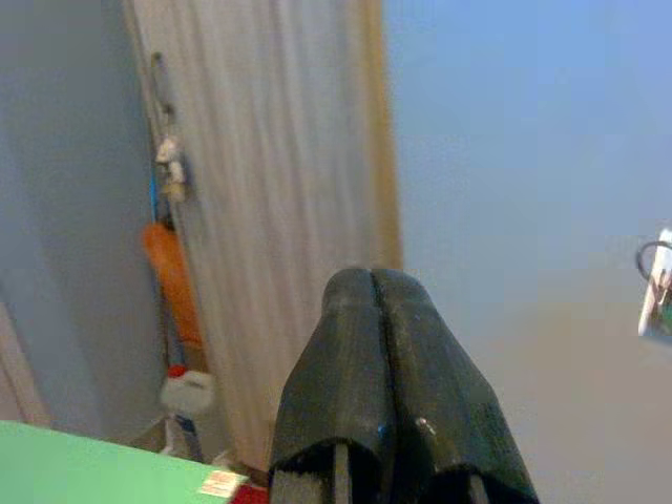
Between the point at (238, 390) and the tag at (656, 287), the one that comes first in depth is the tag at (656, 287).
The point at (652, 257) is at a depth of 0.35 meters.
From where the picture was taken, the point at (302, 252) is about 0.73 meters away.
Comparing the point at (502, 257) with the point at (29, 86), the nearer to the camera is the point at (502, 257).
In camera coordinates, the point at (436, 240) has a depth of 0.44 meters.
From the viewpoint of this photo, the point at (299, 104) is 0.65 meters away.
